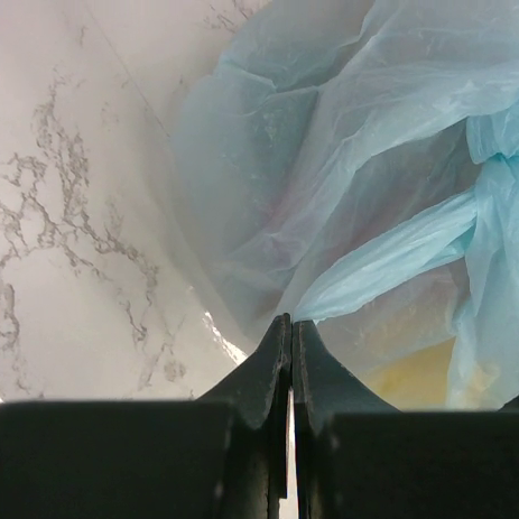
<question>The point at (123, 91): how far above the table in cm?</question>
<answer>approximately 0.0cm</answer>
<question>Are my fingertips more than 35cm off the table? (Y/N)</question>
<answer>N</answer>
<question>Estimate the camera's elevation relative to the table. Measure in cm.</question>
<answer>approximately 28.0cm</answer>
